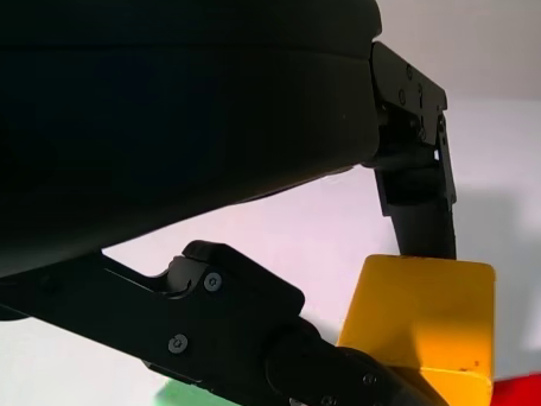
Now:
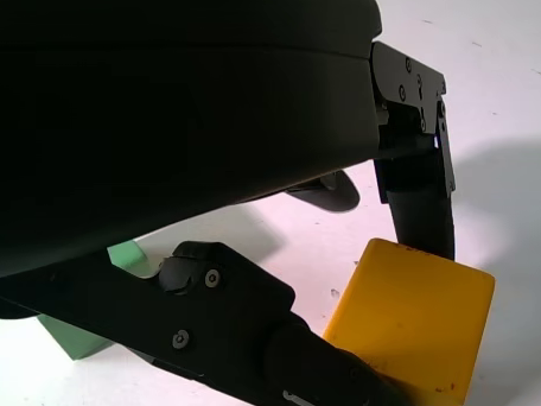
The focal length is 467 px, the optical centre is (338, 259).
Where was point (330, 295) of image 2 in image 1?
hidden
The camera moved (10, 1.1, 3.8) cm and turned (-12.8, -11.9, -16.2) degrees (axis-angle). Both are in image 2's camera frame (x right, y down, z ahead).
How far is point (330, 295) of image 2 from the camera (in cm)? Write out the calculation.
Match in image 1: hidden, so can't triangulate
Depth: about 26.4 cm
